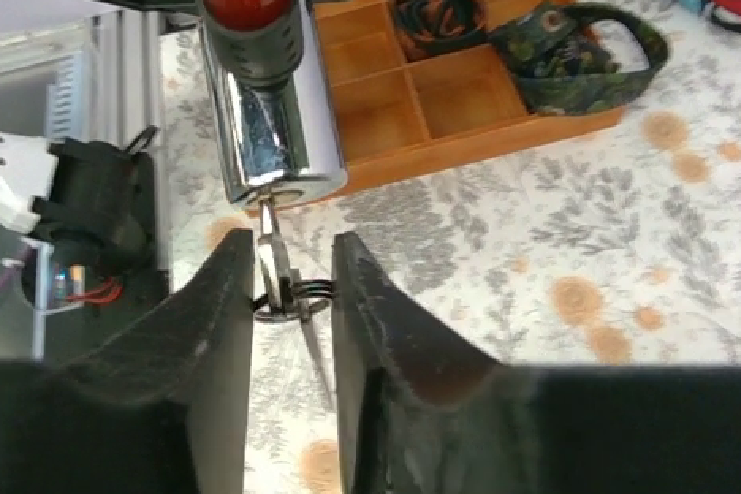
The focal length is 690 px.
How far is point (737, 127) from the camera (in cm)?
59.5
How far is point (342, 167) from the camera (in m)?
0.131
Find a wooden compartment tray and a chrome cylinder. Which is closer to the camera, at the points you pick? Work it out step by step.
Wooden compartment tray: at (429, 114), depth ~ 64.1 cm
Chrome cylinder: at (281, 157), depth ~ 12.6 cm
Compare the depths: 12.6 < 64.1
Closer: chrome cylinder
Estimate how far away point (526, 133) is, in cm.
59.4
